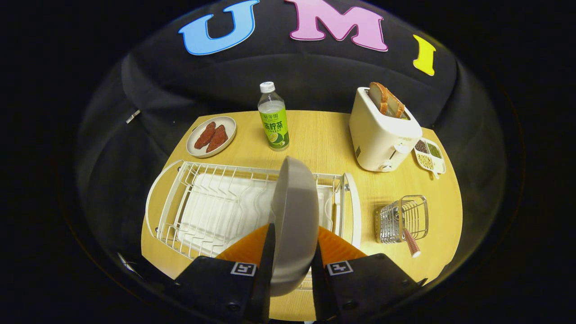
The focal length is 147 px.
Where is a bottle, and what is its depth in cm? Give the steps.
Position in the image: (274, 117)
Edges: (260, 118), (286, 112)
Span in the image = sqrt((286 - 260)^2 + (118 - 112)^2) = 27 px
Actual span: about 5.7 cm
Depth = focal length * actual span / span in the image = 147 * 5.7 / 27 = 31.0 cm
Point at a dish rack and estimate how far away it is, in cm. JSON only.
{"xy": [197, 207], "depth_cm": 31.3}
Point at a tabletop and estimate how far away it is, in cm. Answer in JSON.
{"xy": [323, 139], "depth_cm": 42.6}
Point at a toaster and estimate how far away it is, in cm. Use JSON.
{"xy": [382, 134], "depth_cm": 23.8}
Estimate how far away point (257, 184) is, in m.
0.343
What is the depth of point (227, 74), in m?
0.404
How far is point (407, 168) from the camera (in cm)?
34.6
